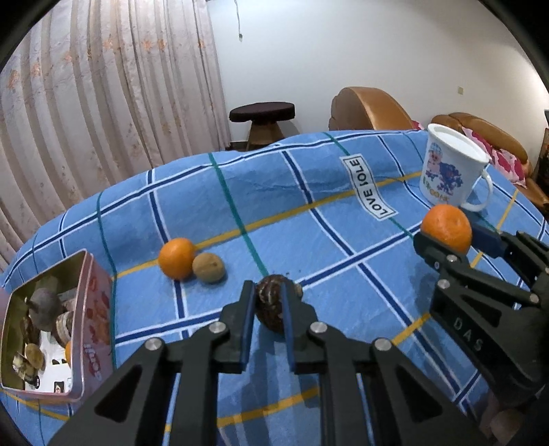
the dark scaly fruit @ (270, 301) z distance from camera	123 mm
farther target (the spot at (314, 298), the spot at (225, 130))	The spot at (225, 130)
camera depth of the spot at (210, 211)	204 mm
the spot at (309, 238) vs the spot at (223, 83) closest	The spot at (309, 238)
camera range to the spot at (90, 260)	150 mm
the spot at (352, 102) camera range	1060 mm
